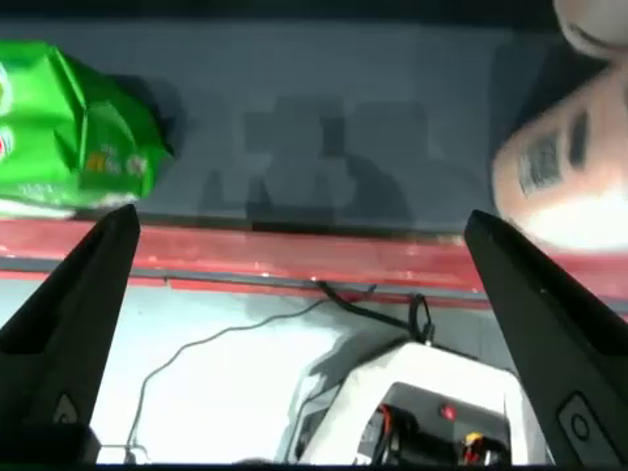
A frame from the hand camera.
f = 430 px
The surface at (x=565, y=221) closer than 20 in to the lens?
Yep
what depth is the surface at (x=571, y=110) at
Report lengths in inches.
About 8.0 in
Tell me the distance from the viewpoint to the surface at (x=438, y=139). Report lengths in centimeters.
About 27.3 cm
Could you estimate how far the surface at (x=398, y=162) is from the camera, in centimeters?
About 27.0 cm
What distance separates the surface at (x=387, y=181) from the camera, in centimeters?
About 26.9 cm
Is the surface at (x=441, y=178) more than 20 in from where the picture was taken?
Nope
